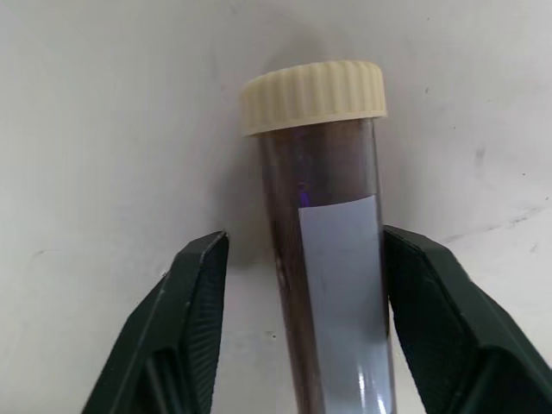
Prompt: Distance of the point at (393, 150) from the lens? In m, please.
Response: 0.096 m

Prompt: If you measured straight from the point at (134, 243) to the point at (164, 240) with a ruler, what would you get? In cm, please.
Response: 1.0 cm

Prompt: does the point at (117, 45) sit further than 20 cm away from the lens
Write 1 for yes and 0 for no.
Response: 0

